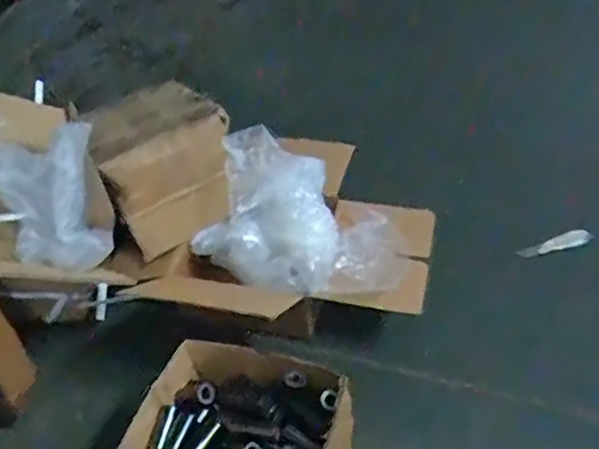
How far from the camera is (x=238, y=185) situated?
34.98 inches

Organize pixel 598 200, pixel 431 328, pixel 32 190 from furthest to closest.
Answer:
pixel 32 190 → pixel 431 328 → pixel 598 200

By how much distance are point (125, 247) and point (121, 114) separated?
289 millimetres

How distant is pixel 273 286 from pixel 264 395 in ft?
0.669

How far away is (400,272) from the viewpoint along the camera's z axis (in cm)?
86.3

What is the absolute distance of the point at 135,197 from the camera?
1.001 m

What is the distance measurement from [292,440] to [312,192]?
13.18 inches

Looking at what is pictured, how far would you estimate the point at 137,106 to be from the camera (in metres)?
1.087

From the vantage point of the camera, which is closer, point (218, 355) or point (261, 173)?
point (218, 355)

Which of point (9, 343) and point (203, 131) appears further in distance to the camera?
point (203, 131)

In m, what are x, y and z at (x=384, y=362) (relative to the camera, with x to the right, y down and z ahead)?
(0.113, 0.182, 0.849)

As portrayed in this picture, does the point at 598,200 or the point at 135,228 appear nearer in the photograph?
the point at 598,200

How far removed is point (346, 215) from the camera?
0.938 meters

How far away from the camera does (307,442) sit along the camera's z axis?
637 mm

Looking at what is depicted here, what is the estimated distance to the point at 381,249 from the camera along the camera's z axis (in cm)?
88.8

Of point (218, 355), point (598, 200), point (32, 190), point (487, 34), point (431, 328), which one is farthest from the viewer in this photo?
point (32, 190)

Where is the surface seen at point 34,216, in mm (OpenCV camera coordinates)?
(-375, -11, 902)

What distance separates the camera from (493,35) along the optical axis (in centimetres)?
57.8

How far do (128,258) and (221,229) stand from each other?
143 millimetres

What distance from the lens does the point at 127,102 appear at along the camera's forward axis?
1.108 m

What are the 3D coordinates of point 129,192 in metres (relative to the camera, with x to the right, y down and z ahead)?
(-0.266, -0.050, 0.999)

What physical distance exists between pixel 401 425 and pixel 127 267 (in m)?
0.432

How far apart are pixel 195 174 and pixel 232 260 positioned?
19.5 cm
